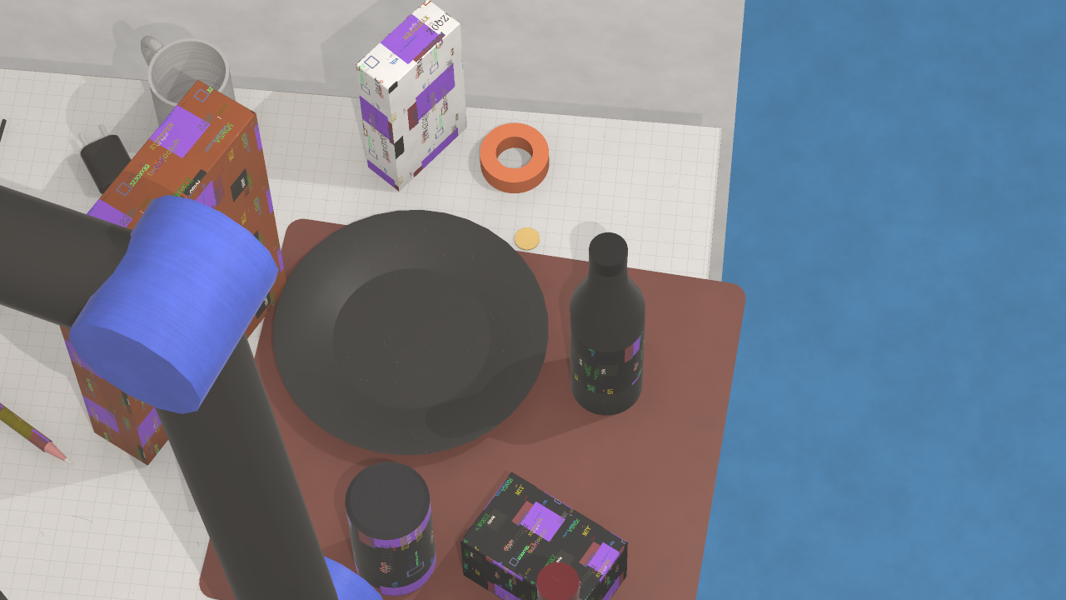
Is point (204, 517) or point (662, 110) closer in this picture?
point (204, 517)

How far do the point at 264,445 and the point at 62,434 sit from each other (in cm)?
56.5

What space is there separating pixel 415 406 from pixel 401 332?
70mm

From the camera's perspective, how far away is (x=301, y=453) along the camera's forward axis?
2542 mm

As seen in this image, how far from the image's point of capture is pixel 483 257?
2.611 m

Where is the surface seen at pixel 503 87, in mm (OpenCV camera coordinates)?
(-30, -212, 3084)

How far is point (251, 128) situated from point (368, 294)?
27.8 centimetres

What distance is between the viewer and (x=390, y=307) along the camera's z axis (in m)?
2.600

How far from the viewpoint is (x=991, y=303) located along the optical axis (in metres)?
3.447

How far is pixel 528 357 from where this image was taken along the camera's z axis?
256.4cm

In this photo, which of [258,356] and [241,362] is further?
[258,356]

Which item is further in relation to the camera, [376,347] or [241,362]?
[376,347]

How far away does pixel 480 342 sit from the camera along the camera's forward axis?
8.477 ft

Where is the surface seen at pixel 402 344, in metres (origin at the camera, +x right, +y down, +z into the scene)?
(-0.109, 0.037, 2.584)

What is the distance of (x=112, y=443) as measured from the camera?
254.7 cm

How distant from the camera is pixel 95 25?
10.042ft

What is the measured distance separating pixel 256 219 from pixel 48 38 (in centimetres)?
70.1

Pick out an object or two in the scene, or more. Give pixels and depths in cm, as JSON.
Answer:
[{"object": "bottle", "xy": [607, 331], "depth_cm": 242.6}, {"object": "can", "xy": [391, 527], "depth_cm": 237.7}]
